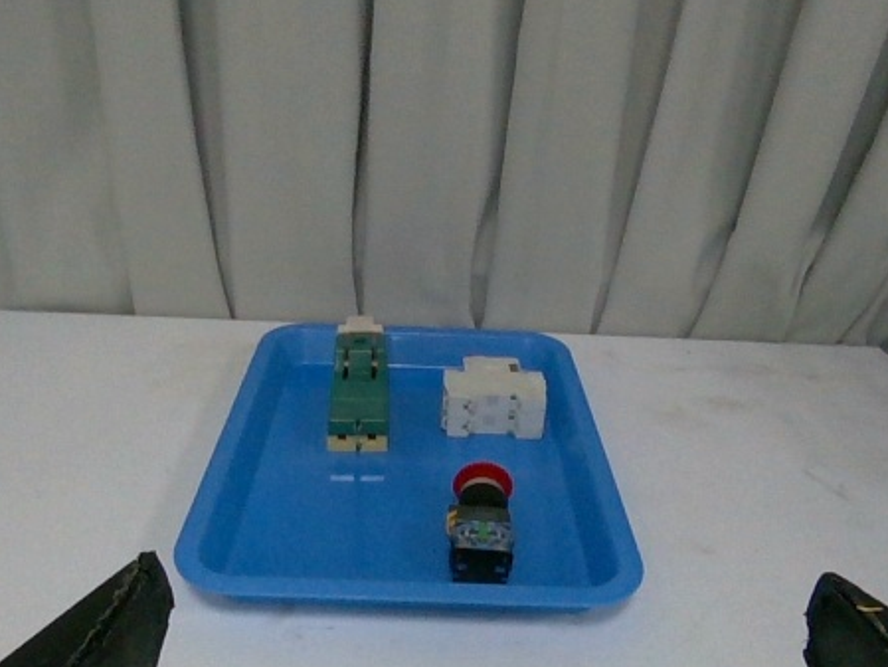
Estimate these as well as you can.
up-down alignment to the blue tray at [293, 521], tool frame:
0.26 metres down
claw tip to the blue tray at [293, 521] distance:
0.43 metres
